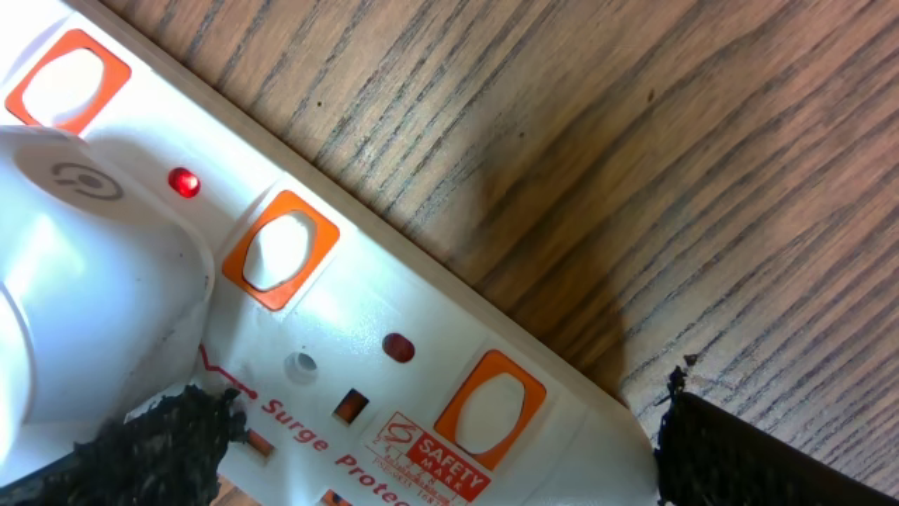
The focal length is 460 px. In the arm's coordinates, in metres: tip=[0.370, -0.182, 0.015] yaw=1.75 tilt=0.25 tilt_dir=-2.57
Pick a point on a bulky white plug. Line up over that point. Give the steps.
Bulky white plug: pixel (77, 304)
Spot straight below the gripper: (444, 418)
Offset right in the image: about -0.049 m
Offset up in the image: about 0.032 m
Image right, in the arm's axes = (cos(yaw), sin(yaw)) = (cos(1.75), sin(1.75)) = (-0.178, 0.984)
Image up, in the arm's axes = (-sin(yaw), cos(yaw)) = (-0.984, -0.178)
Move = offset right * image right + offset up * image up = -0.049 * (-0.178, 0.984) + 0.032 * (-0.984, -0.178) = (-0.023, -0.054) m
New position = tip + move = (0.370, -0.182) + (-0.023, -0.054) = (0.347, -0.236) m
Length of the move = sqrt((-0.023)^2 + (-0.054)^2) = 0.059 m
Lined up already (within 0.02 m)? 0.059 >= 0.02, so no
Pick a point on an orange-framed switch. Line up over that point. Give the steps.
Orange-framed switch: pixel (281, 249)
Spot straight below the gripper: (444, 418)
Offset right in the image: about -0.033 m
Offset up in the image: about 0.035 m
Image right, in the arm's axes = (cos(yaw), sin(yaw)) = (cos(1.75), sin(1.75)) = (-0.178, 0.984)
Image up, in the arm's axes = (-sin(yaw), cos(yaw)) = (-0.984, -0.178)
Move = offset right * image right + offset up * image up = -0.033 * (-0.178, 0.984) + 0.035 * (-0.984, -0.178) = (-0.029, -0.039) m
New position = tip + move = (0.370, -0.182) + (-0.029, -0.039) = (0.341, -0.221) m
Length of the move = sqrt((-0.029)^2 + (-0.039)^2) = 0.049 m
Lined up already (within 0.02 m)? 0.049 >= 0.02, so no
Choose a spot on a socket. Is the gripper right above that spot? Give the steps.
Socket: pixel (364, 304)
Spot straight below the gripper: (444, 418)
Offset right in the image: about -0.017 m
Offset up in the image: about 0.023 m
Image right, in the arm's axes = (cos(yaw), sin(yaw)) = (cos(1.75), sin(1.75)) = (-0.178, 0.984)
Image up, in the arm's axes = (-sin(yaw), cos(yaw)) = (-0.984, -0.178)
Move = offset right * image right + offset up * image up = -0.017 * (-0.178, 0.984) + 0.023 * (-0.984, -0.178) = (-0.020, -0.021) m
New position = tip + move = (0.370, -0.182) + (-0.020, -0.021) = (0.350, -0.203) m
Length of the move = sqrt((-0.020)^2 + (-0.021)^2) = 0.029 m
Lined up (within 0.02 m)? 0.029 >= 0.02, so no
